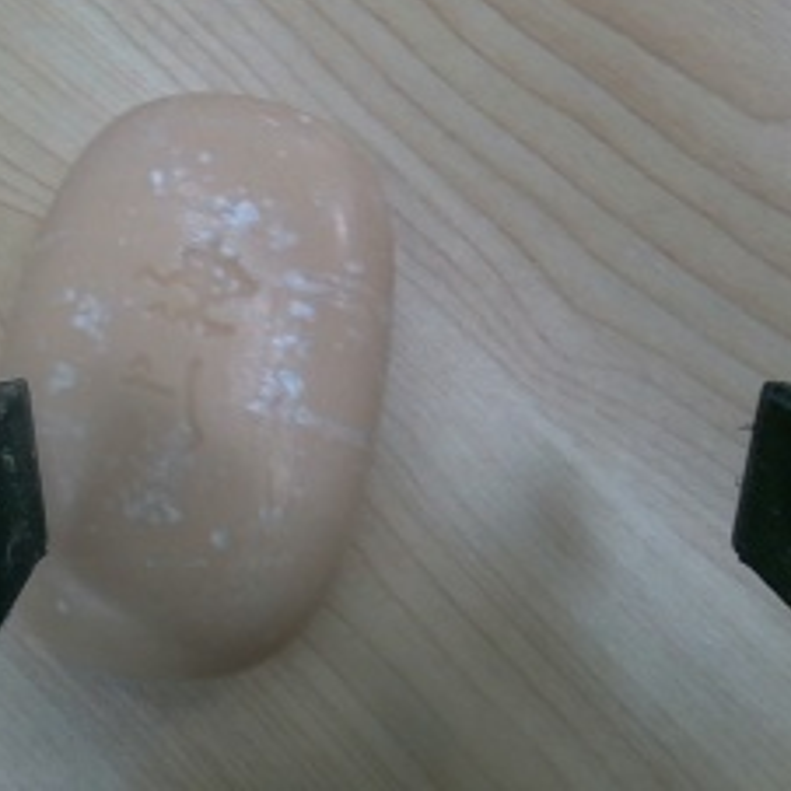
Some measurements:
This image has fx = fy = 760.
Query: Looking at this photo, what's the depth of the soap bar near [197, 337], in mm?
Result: Around 114 millimeters.
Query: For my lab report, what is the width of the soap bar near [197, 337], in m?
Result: Around 0.055 meters.
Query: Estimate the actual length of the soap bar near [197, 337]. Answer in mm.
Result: Around 91 millimeters.
